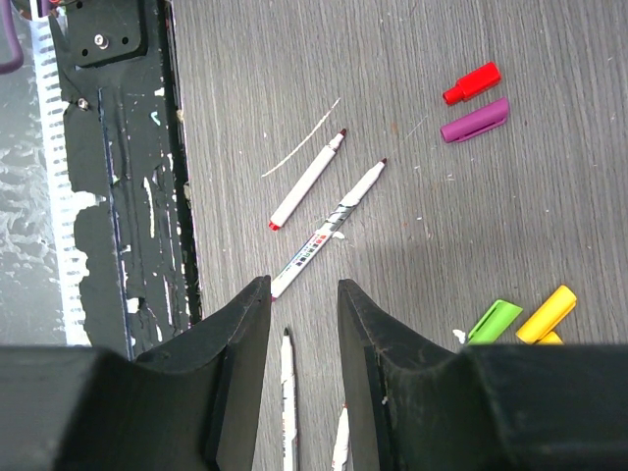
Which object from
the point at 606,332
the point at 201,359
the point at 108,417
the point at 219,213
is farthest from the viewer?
the point at 219,213

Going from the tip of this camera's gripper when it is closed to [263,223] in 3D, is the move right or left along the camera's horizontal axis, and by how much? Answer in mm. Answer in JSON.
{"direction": "left", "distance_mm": 32}

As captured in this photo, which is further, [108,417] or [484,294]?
[484,294]

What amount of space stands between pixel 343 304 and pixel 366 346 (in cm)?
3.1

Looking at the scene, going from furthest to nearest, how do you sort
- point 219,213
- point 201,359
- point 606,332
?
1. point 219,213
2. point 606,332
3. point 201,359

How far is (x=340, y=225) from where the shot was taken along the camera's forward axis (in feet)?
0.903

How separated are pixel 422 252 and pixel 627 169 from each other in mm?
130

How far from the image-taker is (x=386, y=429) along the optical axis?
0.061m

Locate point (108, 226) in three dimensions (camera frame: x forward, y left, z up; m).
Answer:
(0.324, 0.170, 0.012)

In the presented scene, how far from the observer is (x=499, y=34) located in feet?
0.807

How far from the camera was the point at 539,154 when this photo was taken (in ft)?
0.794

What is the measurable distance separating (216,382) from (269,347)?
0.780 feet

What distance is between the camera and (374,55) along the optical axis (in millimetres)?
267

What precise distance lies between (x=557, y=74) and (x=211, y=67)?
242 millimetres

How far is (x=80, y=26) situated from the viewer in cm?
31.8

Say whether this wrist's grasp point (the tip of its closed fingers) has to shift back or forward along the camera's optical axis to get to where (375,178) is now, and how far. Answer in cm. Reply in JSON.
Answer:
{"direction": "forward", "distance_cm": 11.3}

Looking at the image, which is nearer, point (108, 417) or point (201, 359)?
point (108, 417)

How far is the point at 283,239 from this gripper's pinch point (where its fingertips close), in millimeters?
141

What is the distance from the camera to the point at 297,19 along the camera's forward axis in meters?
0.281

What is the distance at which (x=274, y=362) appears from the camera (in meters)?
0.292

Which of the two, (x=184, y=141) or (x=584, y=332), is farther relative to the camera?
(x=184, y=141)

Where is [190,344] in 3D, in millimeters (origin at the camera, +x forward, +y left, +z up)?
(82, 25, -22)

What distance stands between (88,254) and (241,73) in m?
0.201

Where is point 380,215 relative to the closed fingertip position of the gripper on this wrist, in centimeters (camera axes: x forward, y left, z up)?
(11.9, -5.2, 3.5)

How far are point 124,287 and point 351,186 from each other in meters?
0.208

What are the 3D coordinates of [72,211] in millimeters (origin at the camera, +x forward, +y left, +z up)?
(334, 207, 25)

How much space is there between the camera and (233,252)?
0.980ft
